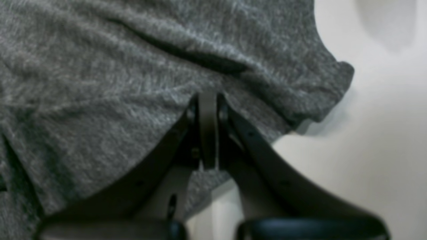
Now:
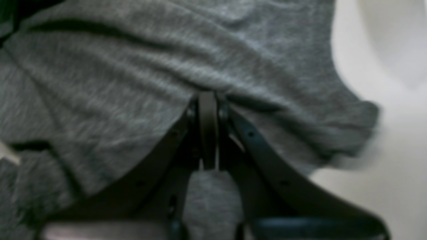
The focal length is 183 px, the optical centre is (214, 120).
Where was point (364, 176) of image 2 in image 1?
[328, 141]
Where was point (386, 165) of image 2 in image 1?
[352, 130]
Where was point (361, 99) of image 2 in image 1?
[337, 59]
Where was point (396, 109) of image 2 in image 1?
[370, 72]
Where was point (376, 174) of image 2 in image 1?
[341, 139]
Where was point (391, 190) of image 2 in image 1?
[354, 155]
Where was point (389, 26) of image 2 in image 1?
out of view
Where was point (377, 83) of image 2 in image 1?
[354, 44]
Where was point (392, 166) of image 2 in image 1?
[357, 132]
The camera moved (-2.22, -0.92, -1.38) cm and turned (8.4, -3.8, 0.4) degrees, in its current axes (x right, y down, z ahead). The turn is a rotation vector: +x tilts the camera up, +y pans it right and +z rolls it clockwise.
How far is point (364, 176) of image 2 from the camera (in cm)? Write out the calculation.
Match in image 1: (328, 141)
Lens distortion: small
Corrected for the turn = (328, 141) rotated by (-8.4, 3.8, -0.4) degrees = (350, 170)
Parallax in x = 350 - 364 = -14 px
Pixels from centre = 350 - 214 = 136 px
Depth = (focal length * move right - pixels from centre * move ahead) / parallax = (183 * (-2.22) - 136 * (-1.38)) / (-14) = (-406.26 - (-187.68)) / (-14) = -218.58 / (-14) = 15.6 cm
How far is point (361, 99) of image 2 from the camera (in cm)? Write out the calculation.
Match in image 1: (337, 59)
Lens distortion: small
Corrected for the turn = (337, 59) rotated by (-8.4, 3.8, -0.4) degrees = (350, 85)
Parallax in y = 85 - 99 = -14 px
Pixels from centre = 85 - 120 = -35 px
Depth = (focal length * move down - pixels from centre * move ahead) / parallax = (183 * (-0.92) - (-35) * (-1.38)) / (-14) = (-168.36 - 48.3) / (-14) = -216.66 / (-14) = 15.5 cm
